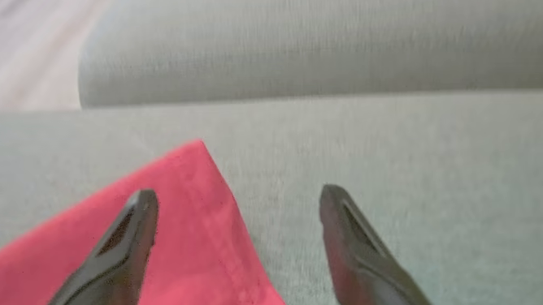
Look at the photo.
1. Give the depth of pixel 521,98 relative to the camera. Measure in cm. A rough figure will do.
Roughly 23 centimeters.
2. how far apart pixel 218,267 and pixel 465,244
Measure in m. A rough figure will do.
Around 0.10 meters.
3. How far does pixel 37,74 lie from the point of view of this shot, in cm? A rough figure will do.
The camera is 111 centimeters from pixel 37,74.
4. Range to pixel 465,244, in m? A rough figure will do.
Depth: 0.16 meters.
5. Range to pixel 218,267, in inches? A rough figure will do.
Its depth is about 6 inches.
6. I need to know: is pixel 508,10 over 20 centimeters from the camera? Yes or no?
yes
